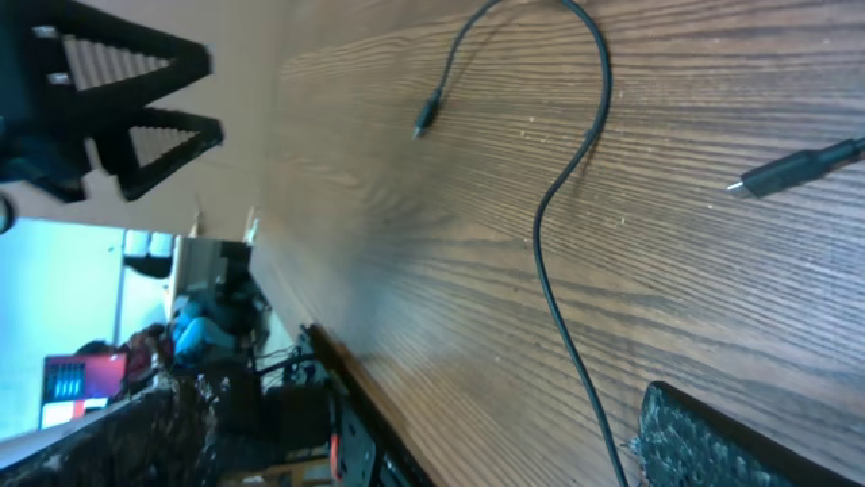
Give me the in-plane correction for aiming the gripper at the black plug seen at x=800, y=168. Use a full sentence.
The horizontal and vertical correction to target the black plug seen at x=800, y=168 is 14.2cm to the right and 2.7cm up.

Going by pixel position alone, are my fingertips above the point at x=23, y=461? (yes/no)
Yes.

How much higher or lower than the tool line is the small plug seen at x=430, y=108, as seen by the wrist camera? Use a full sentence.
In the tool frame, the up-or-down offset from the tool line to the small plug seen at x=430, y=108 is 1.8cm up.

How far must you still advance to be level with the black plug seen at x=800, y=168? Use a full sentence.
Counting only the direction the gripper points, the black plug seen at x=800, y=168 is ahead of the jaw tips by 9.2cm.

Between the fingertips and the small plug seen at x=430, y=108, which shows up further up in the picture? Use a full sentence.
The small plug seen at x=430, y=108 is further up in the picture.

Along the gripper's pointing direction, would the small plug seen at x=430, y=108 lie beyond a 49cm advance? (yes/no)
no

